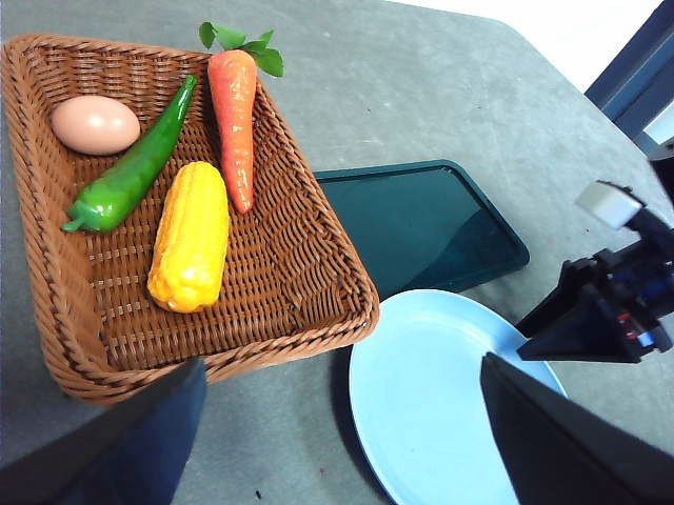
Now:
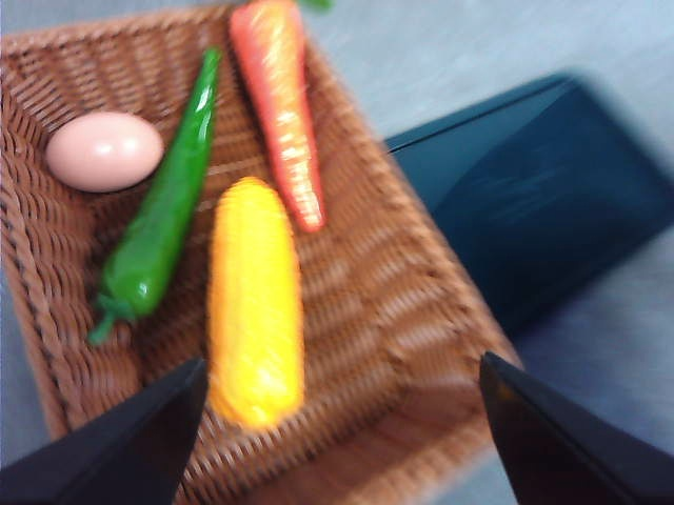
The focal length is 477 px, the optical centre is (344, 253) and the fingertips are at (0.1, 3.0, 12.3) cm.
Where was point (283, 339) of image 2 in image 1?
[212, 251]
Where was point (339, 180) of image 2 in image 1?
[267, 180]
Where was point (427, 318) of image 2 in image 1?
[318, 270]
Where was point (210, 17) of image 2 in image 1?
[193, 58]
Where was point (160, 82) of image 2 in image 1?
[145, 95]
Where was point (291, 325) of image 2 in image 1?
[219, 245]
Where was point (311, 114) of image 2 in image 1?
[255, 134]
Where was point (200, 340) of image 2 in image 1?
[142, 264]
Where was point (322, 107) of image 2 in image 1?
[264, 130]
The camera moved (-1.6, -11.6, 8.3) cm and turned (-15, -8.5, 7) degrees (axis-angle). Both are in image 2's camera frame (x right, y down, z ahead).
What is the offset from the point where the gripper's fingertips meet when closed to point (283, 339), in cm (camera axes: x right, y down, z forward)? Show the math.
Match in image 1: (212, 251)
Lens distortion: small
Without the rotation = (212, 251) rotated by (15, 8.5, -7) degrees = (276, 137)
Disparity in y = 137 - 339 = -202 px
Pixels from centre = 137 - 253 = -116 px
Depth = (focal length * move down - pixels from centre * move ahead) / disparity = (477 * (-11.6) - (-116) * 8.3) / (-202) = (-5533.2 - (-962.8)) / (-202) = -4570.4 / (-202) = 22.6 cm
Right of the camera = (x - centre x) * depth / focal length = (283 - 344) * 22.6 / 477 = -2.9 cm
Down from the camera = (y - centre y) * depth / focal length = (339 - 253) * 22.6 / 477 = 4.1 cm
Offset = (right, down, depth) - fingertips = (-2.9, 4.1, 22.6) - (0.1, 3.0, 12.3) = (-3.0, 1.1, 10.3) cm
Between the fingers? no
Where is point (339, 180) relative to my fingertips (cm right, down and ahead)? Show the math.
Match in image 1: (267, 180)
Lens distortion: small
Without the rotation = (267, 180) rotated by (15, 8.5, -7) degrees = (319, 52)
Disparity in y = 52 - 180 = -128 px
Pixels from centre = 52 - 253 = -201 px
Depth = (focal length * move down - pixels from centre * move ahead) / disparity = (477 * (-11.6) - (-201) * 8.3) / (-128) = (-5533.2 - (-1668.3)) / (-128) = -3864.9 / (-128) = 30.2 cm
Right of the camera = (x - centre x) * depth / focal length = (339 - 344) * 30.2 / 477 = -0.3 cm
Down from the camera = (y - centre y) * depth / focal length = (180 - 253) * 30.2 / 477 = -4.6 cm
Offset = (right, down, depth) - fingertips = (-0.3, -4.6, 30.2) - (0.1, 3.0, 12.3) = (-0.4, -7.6, 17.9) cm
Between the fingers? no
